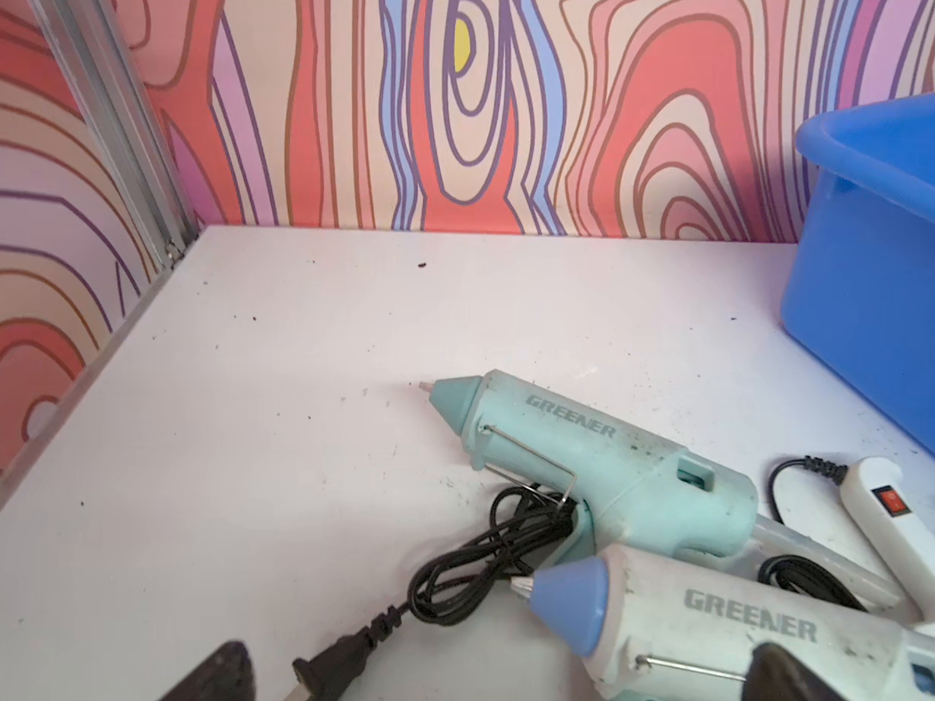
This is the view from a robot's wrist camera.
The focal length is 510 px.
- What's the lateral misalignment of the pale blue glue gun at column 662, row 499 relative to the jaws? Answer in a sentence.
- Relative to the jaws, the side-to-side position of the pale blue glue gun at column 662, row 499 is 75 millimetres to the right.
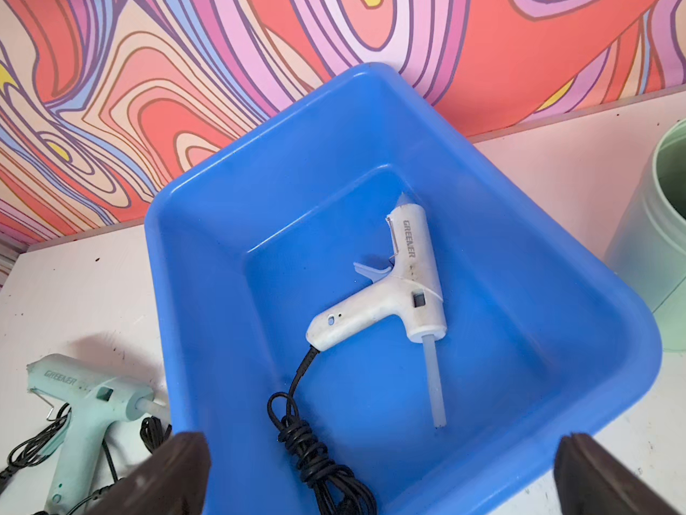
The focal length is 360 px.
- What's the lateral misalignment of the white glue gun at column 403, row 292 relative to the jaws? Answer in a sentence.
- Relative to the jaws, the side-to-side position of the white glue gun at column 403, row 292 is 13 millimetres to the right.
